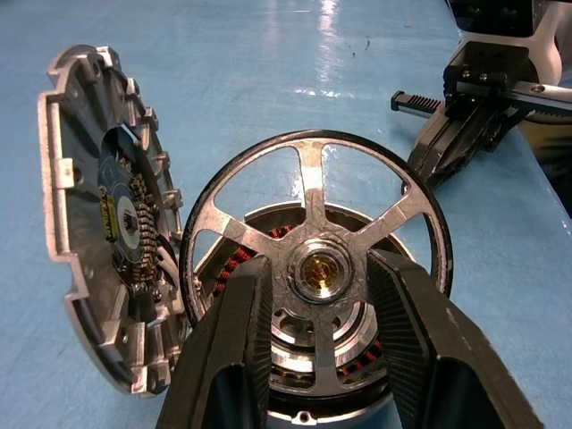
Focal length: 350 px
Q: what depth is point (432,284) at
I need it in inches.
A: 3.0 in
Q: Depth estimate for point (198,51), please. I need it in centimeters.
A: 35.4 cm
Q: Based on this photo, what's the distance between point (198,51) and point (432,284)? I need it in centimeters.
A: 35.6 cm
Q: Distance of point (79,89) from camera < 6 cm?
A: No
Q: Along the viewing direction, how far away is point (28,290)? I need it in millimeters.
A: 180 mm
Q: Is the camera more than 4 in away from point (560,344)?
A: Yes
